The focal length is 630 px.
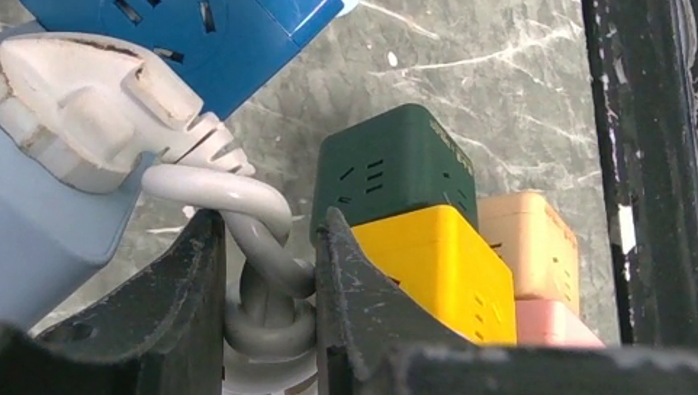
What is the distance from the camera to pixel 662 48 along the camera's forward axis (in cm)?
41.9

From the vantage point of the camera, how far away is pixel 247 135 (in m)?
0.331

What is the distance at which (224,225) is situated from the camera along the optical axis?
129mm

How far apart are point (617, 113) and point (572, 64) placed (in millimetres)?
43

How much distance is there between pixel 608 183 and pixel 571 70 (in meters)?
0.075

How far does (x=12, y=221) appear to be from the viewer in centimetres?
9.1

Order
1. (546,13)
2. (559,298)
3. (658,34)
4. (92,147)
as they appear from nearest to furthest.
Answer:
(92,147)
(559,298)
(546,13)
(658,34)

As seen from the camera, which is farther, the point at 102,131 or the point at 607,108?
the point at 607,108

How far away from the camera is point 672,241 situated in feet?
1.370

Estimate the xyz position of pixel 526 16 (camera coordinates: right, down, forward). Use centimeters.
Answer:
(10.9, -11.2, 38.8)

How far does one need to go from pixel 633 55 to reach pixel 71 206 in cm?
39.7

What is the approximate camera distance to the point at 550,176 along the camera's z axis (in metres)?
0.391

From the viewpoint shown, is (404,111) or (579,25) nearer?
(404,111)

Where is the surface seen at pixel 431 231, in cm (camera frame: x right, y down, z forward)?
(2.8, 1.1, 22.4)

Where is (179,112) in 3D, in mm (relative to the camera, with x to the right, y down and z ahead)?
(-31, -15, 111)

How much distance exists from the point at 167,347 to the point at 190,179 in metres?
0.043

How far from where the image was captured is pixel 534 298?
28.5 cm

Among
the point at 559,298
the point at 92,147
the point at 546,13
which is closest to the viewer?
the point at 92,147

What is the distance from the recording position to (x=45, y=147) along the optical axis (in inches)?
3.96

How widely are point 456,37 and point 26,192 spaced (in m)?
0.315

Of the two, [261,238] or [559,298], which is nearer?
[261,238]

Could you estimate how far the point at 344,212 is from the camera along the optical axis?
266mm

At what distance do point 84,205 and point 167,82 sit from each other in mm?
26
